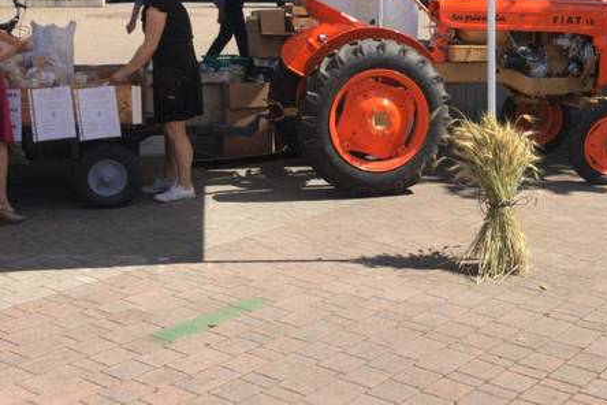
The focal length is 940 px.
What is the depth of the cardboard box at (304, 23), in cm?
840.6
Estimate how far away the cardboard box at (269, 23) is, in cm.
850.0
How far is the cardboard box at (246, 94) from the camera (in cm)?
768.0
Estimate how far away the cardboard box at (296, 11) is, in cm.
842.2
